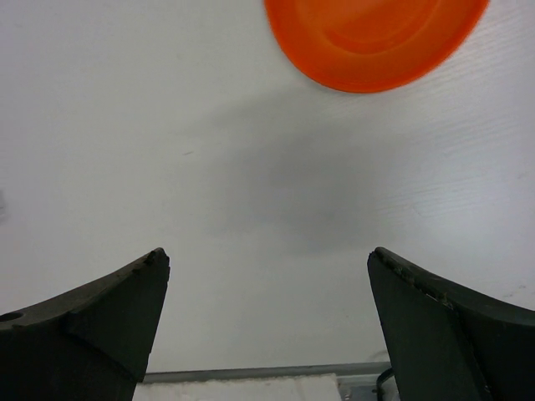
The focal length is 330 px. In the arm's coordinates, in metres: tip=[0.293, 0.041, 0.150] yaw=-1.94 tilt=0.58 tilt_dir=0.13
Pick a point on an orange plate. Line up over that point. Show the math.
Orange plate: pixel (359, 46)
Spot straight below the gripper: (321, 171)
Gap right in the picture ≈ 0.027 m
Gap up in the picture ≈ 0.098 m
Picture right, in the arm's axes = (cos(yaw), sin(yaw)) = (cos(-1.94), sin(-1.94)) = (-0.361, -0.933)
Picture up, in the arm's axes = (-sin(yaw), cos(yaw)) = (0.933, -0.361)
Move = gap right · picture right + gap up · picture up = 0.027 · (-0.361, -0.933) + 0.098 · (0.933, -0.361) = (0.082, -0.061) m
New position = tip + move = (0.293, 0.041) + (0.082, -0.061) = (0.375, -0.020) m
Distance to move = √(0.082² + (-0.061)²) = 0.102 m
Lined up before moving (within 0.02 m)? 0.102 ≥ 0.02, so no
